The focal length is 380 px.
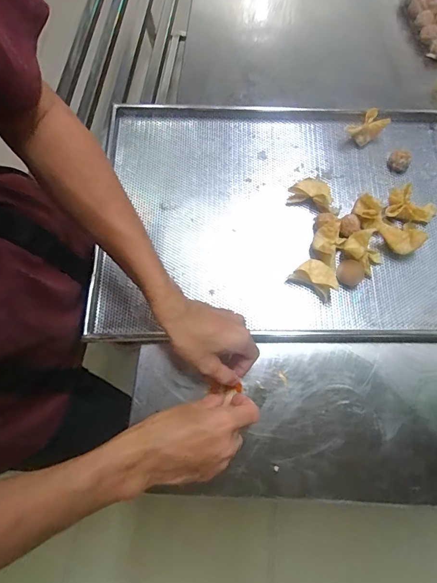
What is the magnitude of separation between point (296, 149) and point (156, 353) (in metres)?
0.42

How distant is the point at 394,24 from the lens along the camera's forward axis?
75.4 cm

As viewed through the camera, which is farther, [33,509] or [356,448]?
[356,448]

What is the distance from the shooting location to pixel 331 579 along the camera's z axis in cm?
195.4

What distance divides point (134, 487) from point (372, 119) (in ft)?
2.12

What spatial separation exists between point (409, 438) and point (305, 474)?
161 mm

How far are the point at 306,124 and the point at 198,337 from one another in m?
0.45

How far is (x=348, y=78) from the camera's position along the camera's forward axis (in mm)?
750

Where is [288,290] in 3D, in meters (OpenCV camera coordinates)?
(0.111, -0.007, 0.596)

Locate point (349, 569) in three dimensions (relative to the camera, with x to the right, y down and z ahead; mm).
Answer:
(632, 1287, 1955)

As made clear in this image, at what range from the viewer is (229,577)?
210.0 centimetres

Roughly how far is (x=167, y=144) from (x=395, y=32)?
58.1 centimetres

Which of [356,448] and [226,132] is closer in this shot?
[356,448]

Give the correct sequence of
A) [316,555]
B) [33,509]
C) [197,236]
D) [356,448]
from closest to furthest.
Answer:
[33,509] < [356,448] < [197,236] < [316,555]

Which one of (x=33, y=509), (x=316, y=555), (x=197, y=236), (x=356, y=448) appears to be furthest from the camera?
(x=316, y=555)

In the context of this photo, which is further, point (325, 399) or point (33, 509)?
point (325, 399)

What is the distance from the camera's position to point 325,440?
0.56 metres

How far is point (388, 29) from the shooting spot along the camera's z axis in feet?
2.50

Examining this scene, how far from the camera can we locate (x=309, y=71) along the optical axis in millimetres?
776

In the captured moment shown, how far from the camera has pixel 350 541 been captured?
6.664 feet

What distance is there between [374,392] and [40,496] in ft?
1.43

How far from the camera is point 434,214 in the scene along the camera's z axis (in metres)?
0.61

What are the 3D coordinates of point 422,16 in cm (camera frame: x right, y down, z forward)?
(42.0, -56.8, 68.1)
